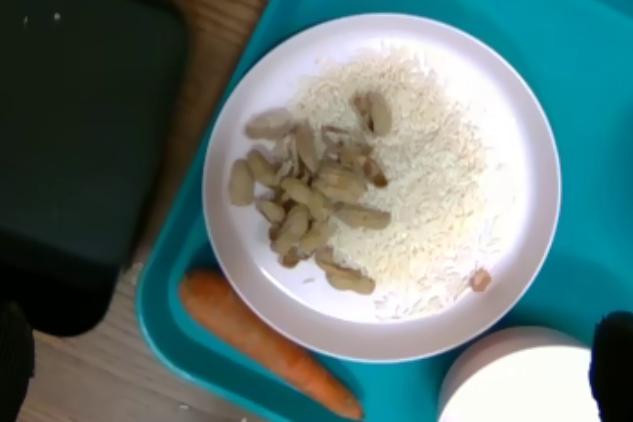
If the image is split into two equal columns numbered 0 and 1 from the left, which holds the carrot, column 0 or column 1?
column 0
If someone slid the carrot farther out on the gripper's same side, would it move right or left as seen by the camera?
left
